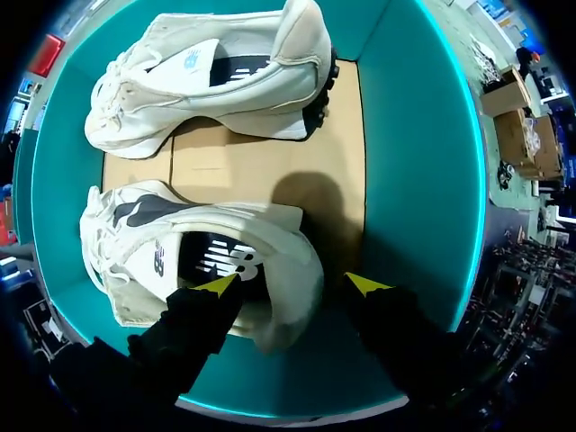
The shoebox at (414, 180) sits 10.4 cm from the camera.
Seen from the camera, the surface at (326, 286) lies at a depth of 19.0 cm.
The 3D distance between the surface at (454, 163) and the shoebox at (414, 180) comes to 3.8 cm.
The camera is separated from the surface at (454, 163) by 6.6 cm.
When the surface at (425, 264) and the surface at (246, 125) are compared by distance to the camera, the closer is the surface at (425, 264).
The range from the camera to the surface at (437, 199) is 8.1 cm.
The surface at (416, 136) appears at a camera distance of 9.7 cm.
